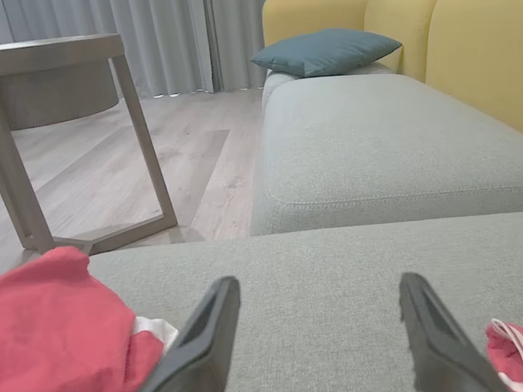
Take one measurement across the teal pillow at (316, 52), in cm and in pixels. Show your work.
Real size ≈ 65.4 cm
Opposite edges: (250, 59), (401, 45)
Size in pixels = √((401 − 250)² + (59 − 45)²) = 152 px
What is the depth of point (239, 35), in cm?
336.3
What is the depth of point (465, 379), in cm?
7.3
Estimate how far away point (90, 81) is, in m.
0.889
